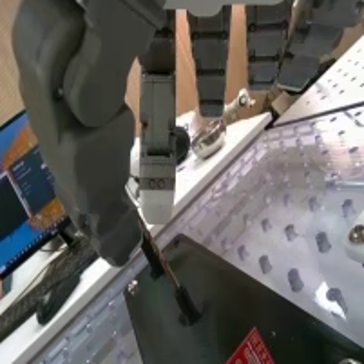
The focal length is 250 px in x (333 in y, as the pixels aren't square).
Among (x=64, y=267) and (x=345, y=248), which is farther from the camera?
(x=64, y=267)

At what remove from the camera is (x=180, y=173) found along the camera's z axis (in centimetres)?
81.1

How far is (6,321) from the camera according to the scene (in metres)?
0.69

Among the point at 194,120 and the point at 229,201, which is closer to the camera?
the point at 229,201

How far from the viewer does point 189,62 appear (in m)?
2.63

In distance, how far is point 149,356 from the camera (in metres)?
0.14

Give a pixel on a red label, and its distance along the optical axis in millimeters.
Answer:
(248, 363), 81 millimeters

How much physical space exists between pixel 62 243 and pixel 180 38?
6.787 ft

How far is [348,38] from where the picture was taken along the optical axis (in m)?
2.27

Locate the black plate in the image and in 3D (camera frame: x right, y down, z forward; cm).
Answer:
(248, 299), at (3.4, 4.6, 12.6)

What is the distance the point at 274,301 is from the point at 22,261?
931mm

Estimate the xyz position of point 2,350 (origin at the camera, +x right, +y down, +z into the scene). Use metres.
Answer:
(-0.410, 0.291, 0.579)

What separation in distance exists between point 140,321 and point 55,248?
1.11 metres

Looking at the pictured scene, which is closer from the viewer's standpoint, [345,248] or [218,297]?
[345,248]

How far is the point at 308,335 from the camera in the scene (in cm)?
9.2

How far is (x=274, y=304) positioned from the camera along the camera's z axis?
11.3 centimetres

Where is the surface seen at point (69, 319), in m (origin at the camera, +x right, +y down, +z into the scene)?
(-0.232, 0.215, 0.518)

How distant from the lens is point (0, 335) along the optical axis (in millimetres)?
639

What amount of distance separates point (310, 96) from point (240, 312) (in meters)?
0.30
